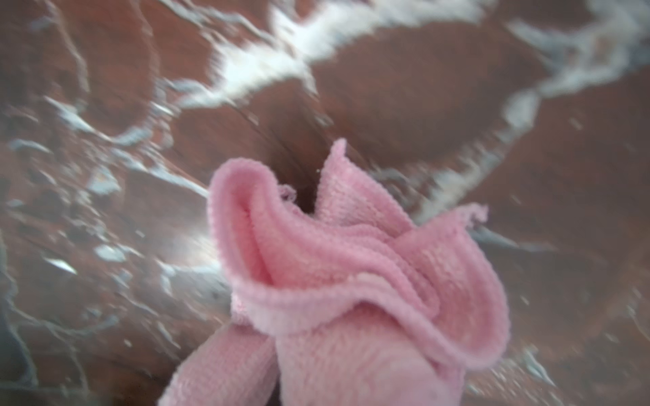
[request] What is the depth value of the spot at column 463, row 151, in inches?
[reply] I'd say 3.3 inches.
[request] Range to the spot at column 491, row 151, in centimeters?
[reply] Around 8.3 centimeters.
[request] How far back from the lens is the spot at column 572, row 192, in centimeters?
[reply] Approximately 8.5 centimeters.
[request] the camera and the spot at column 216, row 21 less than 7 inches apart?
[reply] Yes
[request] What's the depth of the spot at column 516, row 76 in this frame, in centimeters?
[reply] It's roughly 7.7 centimeters from the lens.
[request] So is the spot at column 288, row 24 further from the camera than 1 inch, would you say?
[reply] Yes
